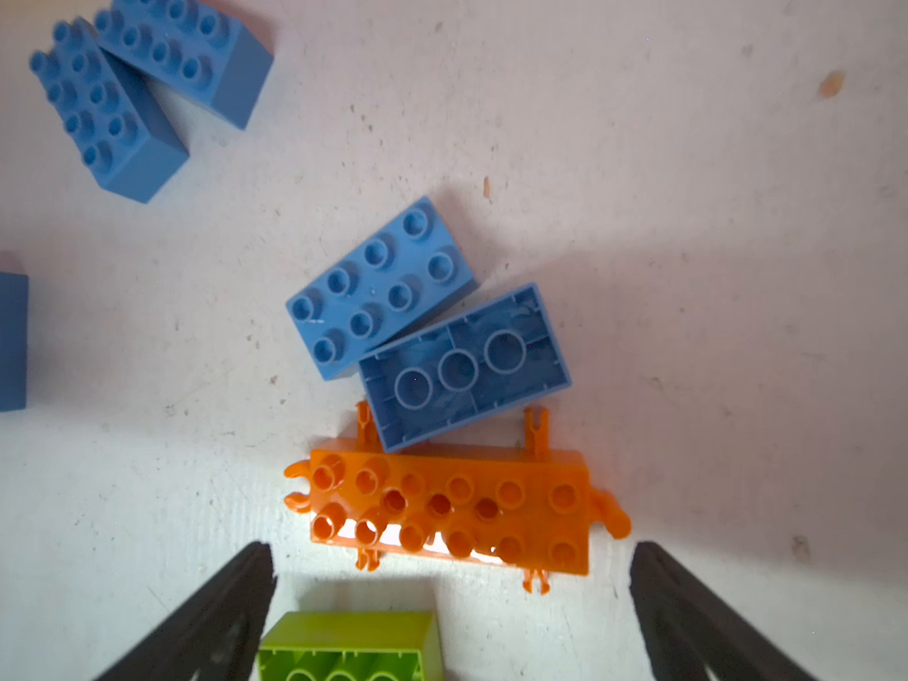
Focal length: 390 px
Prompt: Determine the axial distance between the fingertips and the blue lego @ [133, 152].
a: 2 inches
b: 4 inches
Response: b

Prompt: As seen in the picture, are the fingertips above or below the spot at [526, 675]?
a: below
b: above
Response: b

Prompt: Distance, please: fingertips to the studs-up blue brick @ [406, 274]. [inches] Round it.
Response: 3 inches

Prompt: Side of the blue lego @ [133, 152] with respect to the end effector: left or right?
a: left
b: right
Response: a

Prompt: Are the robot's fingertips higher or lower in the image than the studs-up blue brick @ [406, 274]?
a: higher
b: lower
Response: b

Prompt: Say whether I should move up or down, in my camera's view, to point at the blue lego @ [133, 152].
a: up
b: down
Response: a

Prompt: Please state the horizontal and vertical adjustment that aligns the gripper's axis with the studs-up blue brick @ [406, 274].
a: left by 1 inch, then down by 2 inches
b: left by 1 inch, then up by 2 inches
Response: b

